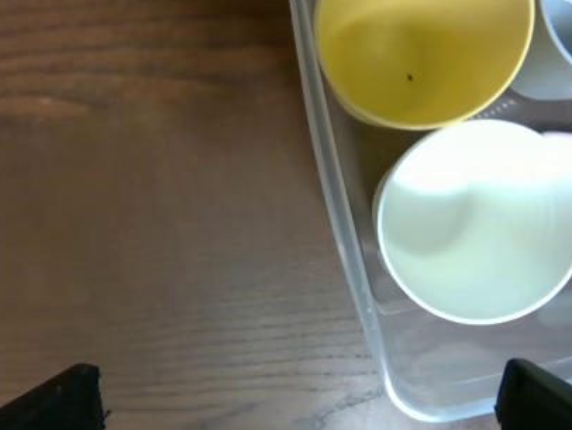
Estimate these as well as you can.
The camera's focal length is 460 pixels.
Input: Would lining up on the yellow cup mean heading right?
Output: Yes.
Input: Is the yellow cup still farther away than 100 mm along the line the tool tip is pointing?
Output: Yes.
